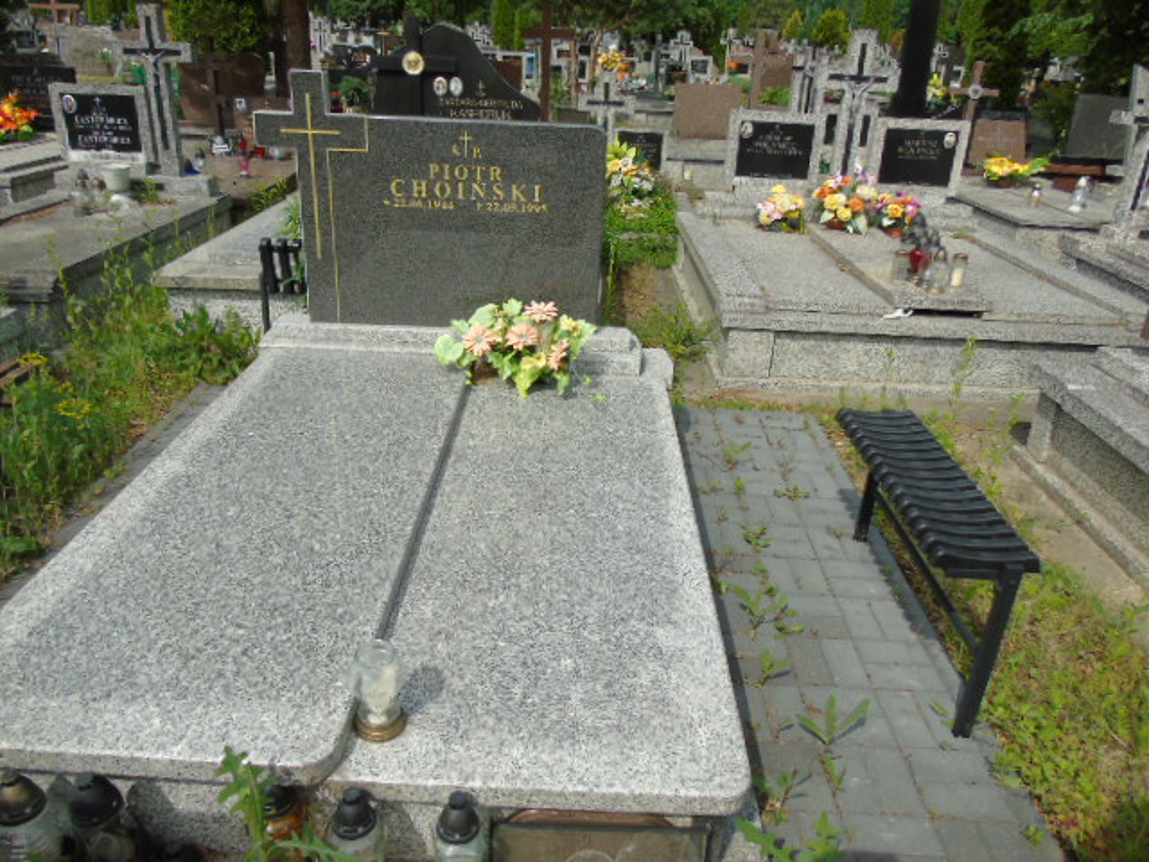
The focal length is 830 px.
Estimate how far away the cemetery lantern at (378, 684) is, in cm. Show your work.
Endpoints: (377, 639), (380, 742)
Actual size ≈ 18.8 cm
Size in the image = √((380 - 377)² + (742 - 639)²) = 103 px
Depth = focal length · actual size / size in the image = 830 · 18.8 / 103 = 151.5 cm
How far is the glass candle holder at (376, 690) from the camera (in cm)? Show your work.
Endpoints: (373, 639), (382, 742)
Actual size ≈ 18.9 cm
Size in the image = √((382 - 373)² + (742 - 639)²) = 103 px
Depth = focal length · actual size / size in the image = 830 · 18.9 / 103 = 152.3 cm
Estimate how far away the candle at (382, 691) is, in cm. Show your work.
Endpoints: (376, 639), (381, 742)
Actual size ≈ 18.8 cm
Size in the image = √((381 - 376)² + (742 - 639)²) = 103 px
Depth = focal length · actual size / size in the image = 830 · 18.8 / 103 = 151.5 cm
